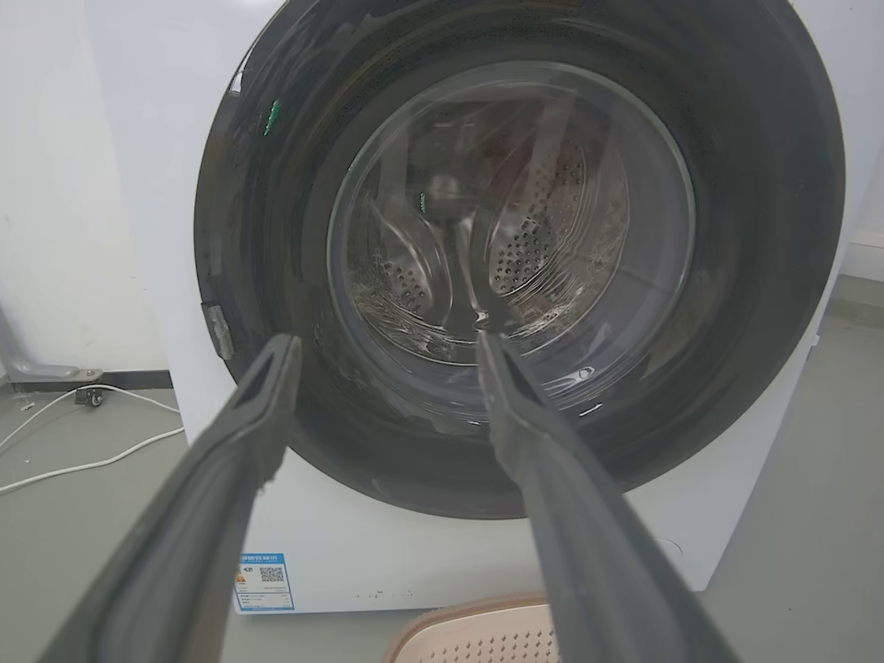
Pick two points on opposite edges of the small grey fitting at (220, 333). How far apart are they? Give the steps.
True size ≈ 4.7 cm
Endpoints: (210, 304), (229, 360)
Size in pixels = √((229 − 210)² + (360 − 304)²) = 59 px
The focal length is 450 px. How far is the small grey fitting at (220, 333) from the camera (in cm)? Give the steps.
Depth = focal length × true size ÷ size in pixels = 450 × 4.7 ÷ 59 = 35.8 cm
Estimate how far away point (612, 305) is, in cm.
44.5
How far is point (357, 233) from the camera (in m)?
0.383
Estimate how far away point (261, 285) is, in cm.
34.9
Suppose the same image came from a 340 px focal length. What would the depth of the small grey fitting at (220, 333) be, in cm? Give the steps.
Depth = focal length × true size ÷ size in pixels = 340 × 4.7 ÷ 59 = 27.1 cm
